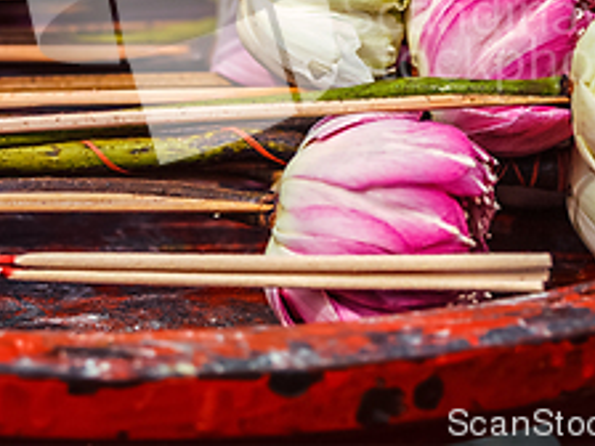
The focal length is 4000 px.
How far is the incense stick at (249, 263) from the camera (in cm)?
110.7
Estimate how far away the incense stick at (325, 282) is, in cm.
110.8
